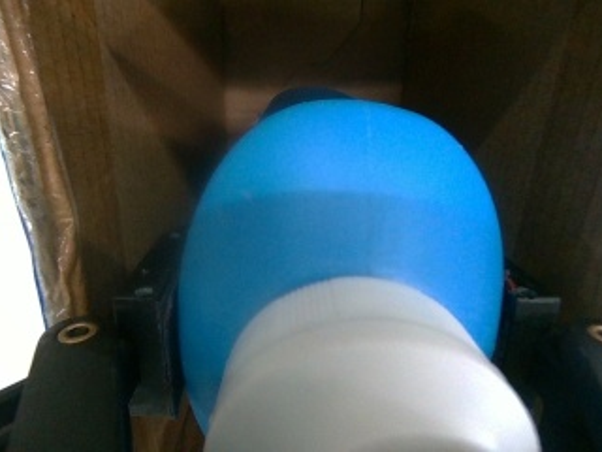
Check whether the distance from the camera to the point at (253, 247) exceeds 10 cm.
nope
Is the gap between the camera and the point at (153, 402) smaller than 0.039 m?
nope
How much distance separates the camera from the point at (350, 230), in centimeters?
6.6 cm
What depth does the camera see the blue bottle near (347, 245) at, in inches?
2.6 in
